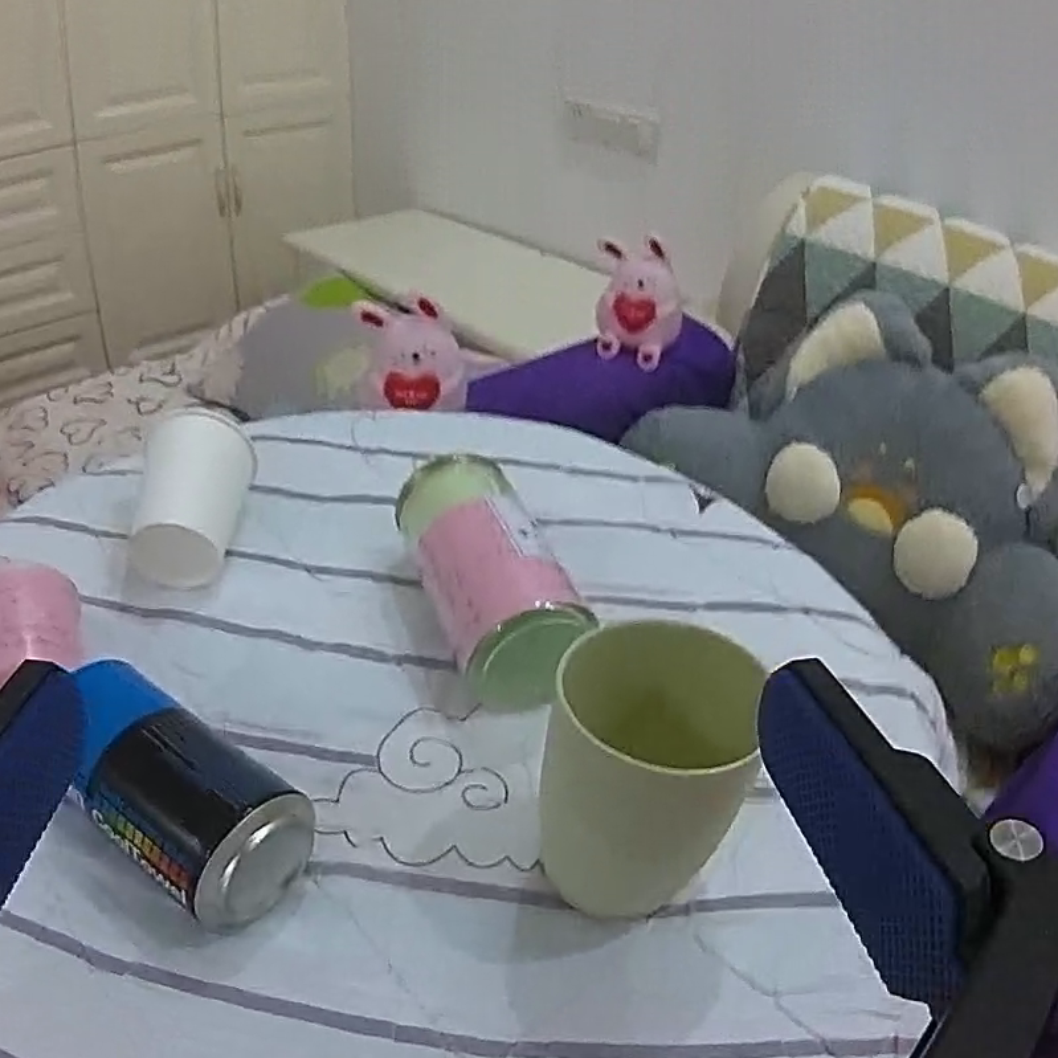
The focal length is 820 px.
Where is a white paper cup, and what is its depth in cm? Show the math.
Pixel: (203, 460)
Endpoints: (142, 489), (241, 507)
Size in the image = sqrt((241 - 142)^2 + (507 - 489)^2) = 101 px
Actual size ≈ 5.8 cm
Distance = focal length * actual size / size in the image = 820 * 5.8 / 101 = 47.1 cm
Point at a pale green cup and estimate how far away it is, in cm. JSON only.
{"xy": [650, 734], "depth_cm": 29.8}
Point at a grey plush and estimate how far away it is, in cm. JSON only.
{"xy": [909, 429], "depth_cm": 77.3}
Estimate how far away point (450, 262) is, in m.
1.691
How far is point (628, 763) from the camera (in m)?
0.222
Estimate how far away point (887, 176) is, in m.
1.039
